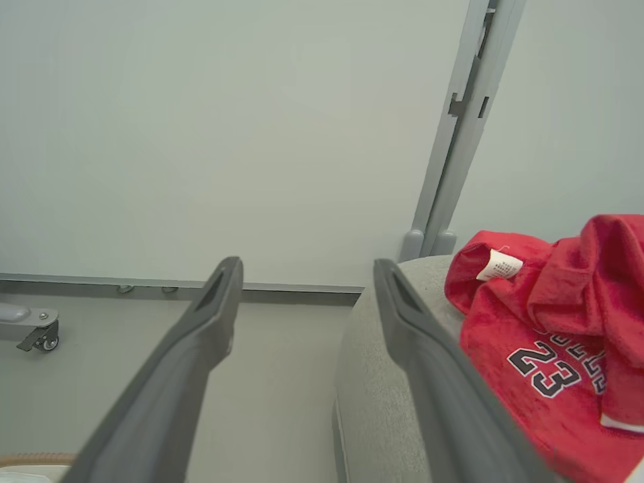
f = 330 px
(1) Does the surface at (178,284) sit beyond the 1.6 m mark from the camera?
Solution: No.
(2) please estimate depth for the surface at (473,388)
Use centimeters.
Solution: About 6 cm.
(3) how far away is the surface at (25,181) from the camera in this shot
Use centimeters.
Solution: About 58 cm.
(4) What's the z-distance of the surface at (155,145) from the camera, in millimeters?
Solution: About 570 mm.
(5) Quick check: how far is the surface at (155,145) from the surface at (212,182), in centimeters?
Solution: About 12 cm.
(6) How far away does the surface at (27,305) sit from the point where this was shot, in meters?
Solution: About 0.72 m.
